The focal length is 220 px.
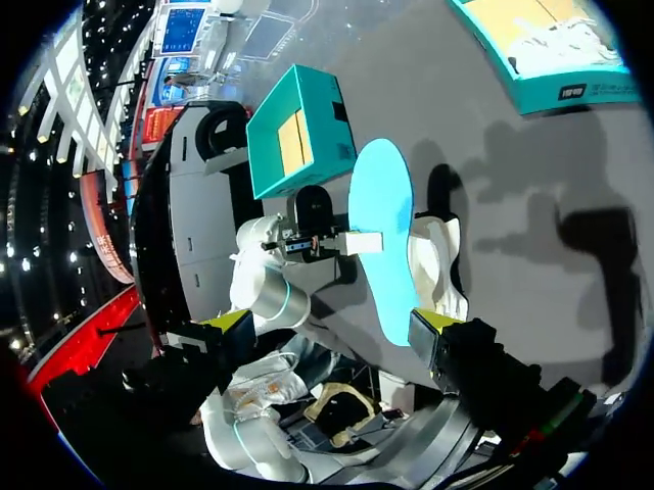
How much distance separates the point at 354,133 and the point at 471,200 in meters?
0.333

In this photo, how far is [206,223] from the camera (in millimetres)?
2285

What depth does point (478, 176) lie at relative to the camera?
30.8cm

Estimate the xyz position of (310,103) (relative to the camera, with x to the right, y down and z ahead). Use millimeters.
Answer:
(-45, -309, 438)

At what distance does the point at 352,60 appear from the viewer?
1.480ft

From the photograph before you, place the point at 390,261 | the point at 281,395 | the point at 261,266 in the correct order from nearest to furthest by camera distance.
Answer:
the point at 390,261 < the point at 261,266 < the point at 281,395

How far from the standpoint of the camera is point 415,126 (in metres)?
0.382

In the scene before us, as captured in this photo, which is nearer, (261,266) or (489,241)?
(489,241)

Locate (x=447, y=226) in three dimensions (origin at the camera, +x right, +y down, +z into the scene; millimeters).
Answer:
(210, -18, 347)

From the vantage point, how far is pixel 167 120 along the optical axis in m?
4.715

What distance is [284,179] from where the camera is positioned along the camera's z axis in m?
0.539

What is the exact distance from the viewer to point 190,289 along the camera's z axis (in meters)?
2.091

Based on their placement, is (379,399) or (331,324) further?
(379,399)

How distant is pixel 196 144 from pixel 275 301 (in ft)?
8.839

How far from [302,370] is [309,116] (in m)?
1.380

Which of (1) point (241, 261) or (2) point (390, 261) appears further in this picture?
(1) point (241, 261)

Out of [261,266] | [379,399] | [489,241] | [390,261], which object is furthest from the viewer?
[379,399]

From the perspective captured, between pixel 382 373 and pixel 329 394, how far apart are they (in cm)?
112.9

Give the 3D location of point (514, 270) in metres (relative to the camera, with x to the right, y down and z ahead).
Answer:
(0.330, 0.061, 0.278)

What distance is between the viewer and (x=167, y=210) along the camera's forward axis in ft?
6.647

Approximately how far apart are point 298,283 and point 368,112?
2.225ft

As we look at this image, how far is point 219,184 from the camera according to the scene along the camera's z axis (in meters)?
2.395

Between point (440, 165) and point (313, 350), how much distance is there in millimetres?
1335
